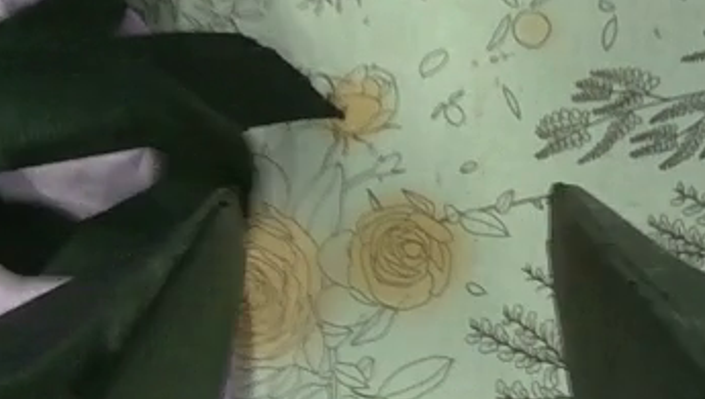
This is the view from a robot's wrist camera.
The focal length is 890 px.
Operator: Quick one: depth of the point at (683, 291)?
(a) 15cm (b) 10cm (c) 6cm
Robot: (b) 10cm
Operator: What's the distance between the point at (603, 13) and the point at (201, 150)?
(a) 6cm (b) 10cm
Robot: (b) 10cm
Operator: distance from camera to the point at (321, 222)?
(a) 104cm (b) 49cm (c) 23cm
Robot: (c) 23cm
Operator: Say the depth of the point at (507, 183).
(a) 22cm (b) 11cm
Robot: (a) 22cm
Operator: What's the camera's distance to the point at (201, 150)?
(a) 11cm (b) 21cm
Robot: (b) 21cm
Operator: Estimate the camera's range to the point at (581, 142).
(a) 5cm (b) 13cm (c) 21cm (d) 8cm
Robot: (c) 21cm
